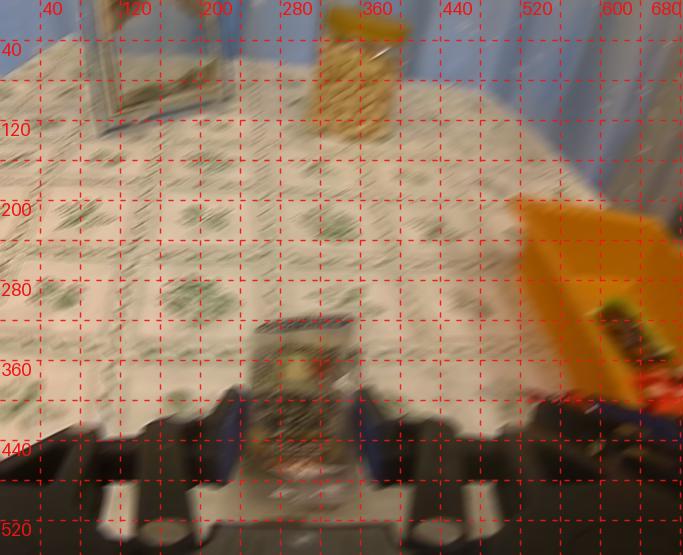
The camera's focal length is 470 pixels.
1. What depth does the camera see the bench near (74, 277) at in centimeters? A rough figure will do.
29 centimeters
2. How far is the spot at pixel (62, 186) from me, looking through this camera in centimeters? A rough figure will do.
35 centimeters
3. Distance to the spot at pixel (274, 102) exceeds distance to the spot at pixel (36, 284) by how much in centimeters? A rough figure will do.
29 centimeters
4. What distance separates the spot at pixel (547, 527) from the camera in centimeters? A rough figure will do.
6 centimeters
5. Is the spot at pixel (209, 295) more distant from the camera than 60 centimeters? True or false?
False
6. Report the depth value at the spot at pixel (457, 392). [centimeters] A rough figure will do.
29 centimeters
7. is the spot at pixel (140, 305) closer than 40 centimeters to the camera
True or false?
True
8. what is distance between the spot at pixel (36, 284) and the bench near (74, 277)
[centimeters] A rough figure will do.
3 centimeters
